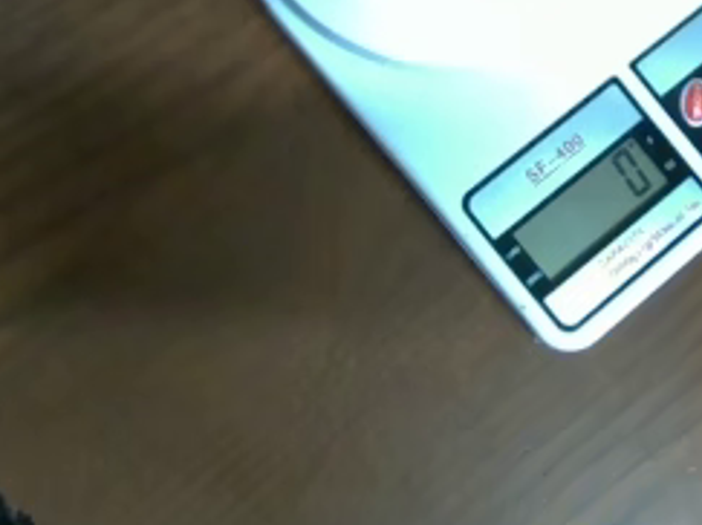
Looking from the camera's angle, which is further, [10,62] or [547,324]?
[10,62]

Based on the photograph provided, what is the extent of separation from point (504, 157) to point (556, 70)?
1.33 inches

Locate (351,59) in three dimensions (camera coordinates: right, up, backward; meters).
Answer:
(0.001, 0.066, -0.305)

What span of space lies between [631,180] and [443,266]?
2.69 inches

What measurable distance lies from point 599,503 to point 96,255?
0.601 ft

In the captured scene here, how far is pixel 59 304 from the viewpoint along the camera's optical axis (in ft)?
1.060

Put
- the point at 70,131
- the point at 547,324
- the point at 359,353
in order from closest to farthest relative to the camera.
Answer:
1. the point at 547,324
2. the point at 359,353
3. the point at 70,131

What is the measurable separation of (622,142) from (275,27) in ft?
0.420

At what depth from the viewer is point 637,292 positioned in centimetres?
29.2

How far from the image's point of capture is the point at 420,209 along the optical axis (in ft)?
1.043

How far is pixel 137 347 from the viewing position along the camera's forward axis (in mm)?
319

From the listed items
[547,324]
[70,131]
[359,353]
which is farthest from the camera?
[70,131]

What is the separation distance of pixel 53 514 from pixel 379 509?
0.102 metres

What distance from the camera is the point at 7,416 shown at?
318 millimetres

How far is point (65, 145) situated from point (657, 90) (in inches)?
7.89

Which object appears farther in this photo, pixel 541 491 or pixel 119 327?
pixel 119 327

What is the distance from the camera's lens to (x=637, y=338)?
0.997ft

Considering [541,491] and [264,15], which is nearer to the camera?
[541,491]

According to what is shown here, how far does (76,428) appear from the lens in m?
0.316

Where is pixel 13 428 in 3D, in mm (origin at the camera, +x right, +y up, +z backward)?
(-105, -52, -317)

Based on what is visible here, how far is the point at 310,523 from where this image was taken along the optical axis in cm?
30.4

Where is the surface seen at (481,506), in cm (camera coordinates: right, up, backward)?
(4.2, -7.7, -30.0)

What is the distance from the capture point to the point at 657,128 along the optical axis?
29.6 cm
